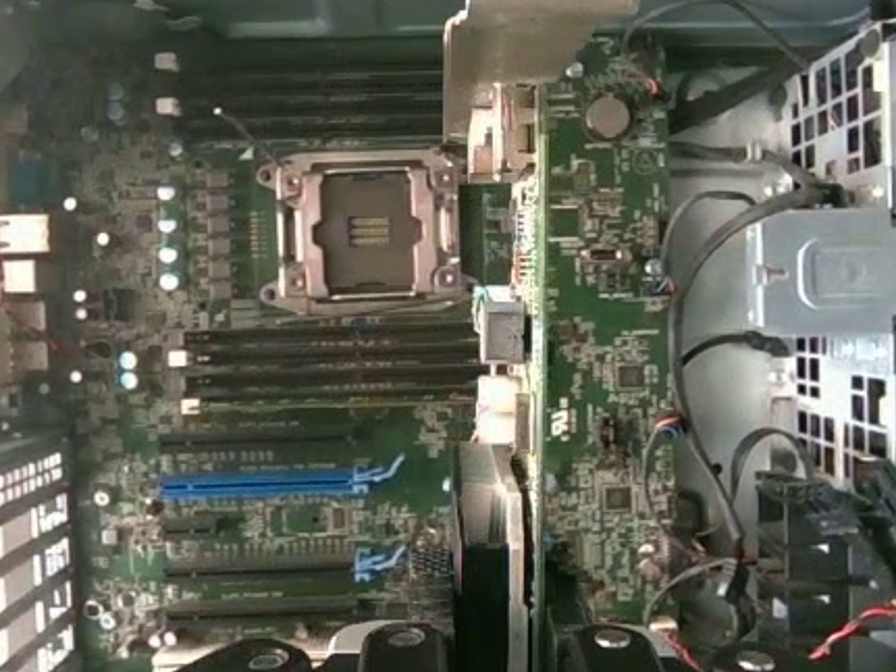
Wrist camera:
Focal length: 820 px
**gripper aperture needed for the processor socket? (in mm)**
83

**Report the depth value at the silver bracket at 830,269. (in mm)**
312

